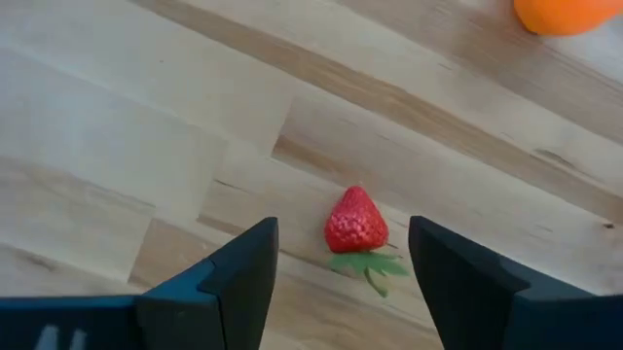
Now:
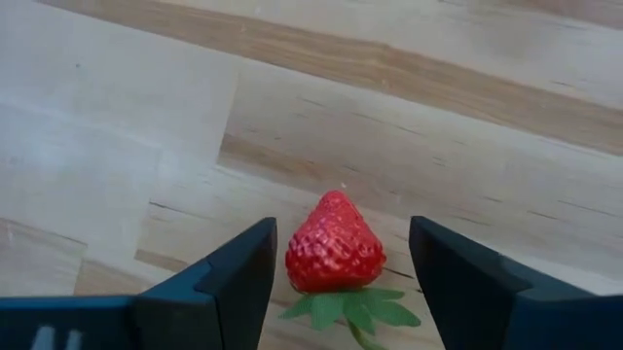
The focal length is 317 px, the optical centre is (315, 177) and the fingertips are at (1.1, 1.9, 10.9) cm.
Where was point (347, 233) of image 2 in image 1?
[371, 216]
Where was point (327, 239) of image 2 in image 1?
[361, 219]
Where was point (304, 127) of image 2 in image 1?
[337, 138]
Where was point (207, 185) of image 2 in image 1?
[261, 171]
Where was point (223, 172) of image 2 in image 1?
[274, 163]
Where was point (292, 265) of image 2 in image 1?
[333, 234]
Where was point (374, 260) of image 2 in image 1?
[384, 235]
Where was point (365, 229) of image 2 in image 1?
[378, 215]
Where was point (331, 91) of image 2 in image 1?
[359, 115]
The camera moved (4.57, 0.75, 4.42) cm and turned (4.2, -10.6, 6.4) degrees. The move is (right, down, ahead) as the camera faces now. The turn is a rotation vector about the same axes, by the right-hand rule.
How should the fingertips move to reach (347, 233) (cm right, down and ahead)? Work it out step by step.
Match in image 1: (371, 216)
Lens distortion: small
With the camera's turn undone = (371, 216) rotated by (-4.2, 10.6, -6.4) degrees = (441, 232)
Shift in x = 441 − 347 = 94 px
Pixels from centre = 441 − 315 = 126 px
Depth = (focal length × move right − pixels from centre × move ahead) ÷ shift = (317 × 4.57 − 126 × 4.42) ÷ 94 = (1448.69 − 556.92) ÷ 94 = 891.77 ÷ 94 = 9.5 cm
Right of the camera = (x − centre x) × depth ÷ focal length = (347 − 315) × 9.5 ÷ 317 = 1.0 cm
Down from the camera = (y − centre y) × depth ÷ focal length = (233 − 177) × 9.5 ÷ 317 = 1.7 cm
From the fingertips = (right, down, depth) − fingertips = (1.0, 1.7, 9.5) − (1.1, 1.9, 10.9) = (-0.1, -0.2, -1.4) cm
Between the fingers? yes
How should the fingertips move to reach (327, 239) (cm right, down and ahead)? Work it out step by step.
Match in image 1: (361, 219)
Lens distortion: small
With the camera's turn undone = (361, 219) rotated by (-4.2, 10.6, -6.4) degrees = (430, 236)
Shift in x = 430 − 327 = 103 px
Pixels from centre = 430 − 315 = 115 px
Depth = (focal length × move right − pixels from centre × move ahead) ÷ shift = (317 × 4.57 − 115 × 4.42) ÷ 103 = (1448.69 − 508.3) ÷ 103 = 940.39 ÷ 103 = 9.1 cm
Right of the camera = (x − centre x) × depth ÷ focal length = (327 − 315) × 9.1 ÷ 317 = 0.3 cm
Down from the camera = (y − centre y) × depth ÷ focal length = (239 − 177) × 9.1 ÷ 317 = 1.8 cm
From the fingertips = (right, down, depth) − fingertips = (0.3, 1.8, 9.1) − (1.1, 1.9, 10.9) = (-0.8, -0.1, -1.8) cm
Between the fingers? yes
